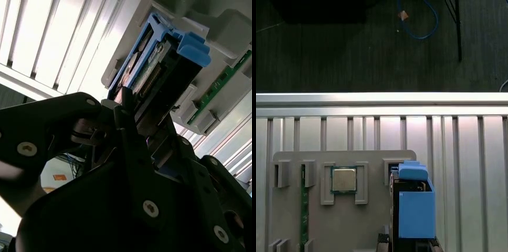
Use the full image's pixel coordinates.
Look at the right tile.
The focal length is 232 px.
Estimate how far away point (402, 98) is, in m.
0.352
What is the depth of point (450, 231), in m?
0.340
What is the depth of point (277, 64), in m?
1.172
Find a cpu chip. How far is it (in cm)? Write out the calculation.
Location: (344, 179)
Edges: (332, 180), (356, 180)
Size in pixels = 356 - 332 = 24 px
Physical size ≈ 3.3 cm
Depth = focal length * physical size / size in pixels = 232 * 3.3 / 24 = 31.9 cm
